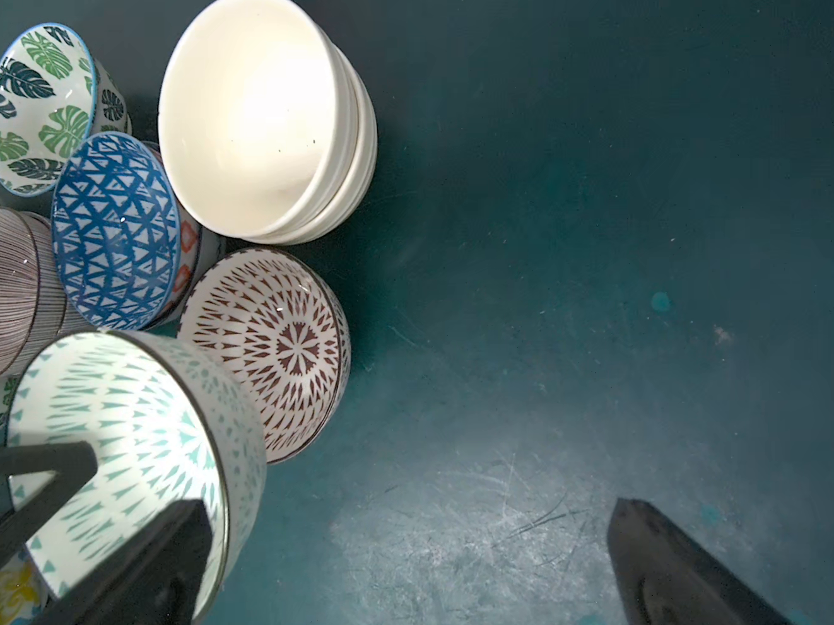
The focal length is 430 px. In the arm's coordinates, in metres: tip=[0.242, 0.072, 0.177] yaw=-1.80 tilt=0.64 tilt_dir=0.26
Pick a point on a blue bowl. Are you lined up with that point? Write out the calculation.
Blue bowl: pixel (115, 214)
Going straight down, the gripper lands at: (489, 405)
Gap right in the image ≈ -0.264 m
Gap up in the image ≈ 0.118 m
Image right, in the arm's axes = (cos(yaw), sin(yaw)) = (cos(-1.80), sin(-1.80)) = (-0.227, -0.974)
Image up, in the arm's axes = (-sin(yaw), cos(yaw)) = (0.974, -0.227)
Move = gap right × image right + gap up × image up = -0.264 × (-0.227, -0.974) + 0.118 × (0.974, -0.227) = (0.175, 0.230) m
Goal = tip + move = (0.242, 0.072) + (0.175, 0.230) = (0.417, 0.302) m
Distance to move = √(0.175² + 0.230²) = 0.289 m
Lined up (within 0.02 m)? 0.289 ≥ 0.02, so no
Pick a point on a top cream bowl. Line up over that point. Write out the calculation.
Top cream bowl: pixel (258, 101)
Going straight down, the gripper lands at: (489, 405)
Gap right in the image ≈ -0.135 m
Gap up in the image ≈ 0.175 m
Image right, in the arm's axes = (cos(yaw), sin(yaw)) = (cos(-1.80), sin(-1.80)) = (-0.227, -0.974)
Image up, in the arm's axes = (-sin(yaw), cos(yaw)) = (0.974, -0.227)
Move = gap right × image right + gap up × image up = -0.135 × (-0.227, -0.974) + 0.175 × (0.974, -0.227) = (0.201, 0.092) m
Goal = tip + move = (0.242, 0.072) + (0.201, 0.092) = (0.443, 0.164) m
Distance to move = √(0.201² + 0.092²) = 0.221 m
Lined up to begin with (within 0.02 m)? 0.221 ≥ 0.02, so no
